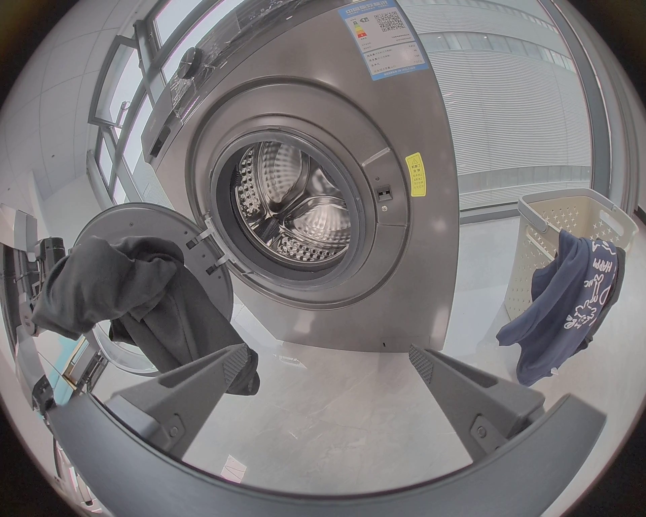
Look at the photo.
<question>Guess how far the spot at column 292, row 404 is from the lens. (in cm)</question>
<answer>43.4 cm</answer>
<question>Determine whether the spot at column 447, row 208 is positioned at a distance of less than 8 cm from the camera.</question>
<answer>no</answer>
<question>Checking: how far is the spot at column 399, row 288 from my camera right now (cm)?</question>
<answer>30.3 cm</answer>
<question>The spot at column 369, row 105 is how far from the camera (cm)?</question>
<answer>15.5 cm</answer>
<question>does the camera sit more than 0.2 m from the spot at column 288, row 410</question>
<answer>yes</answer>
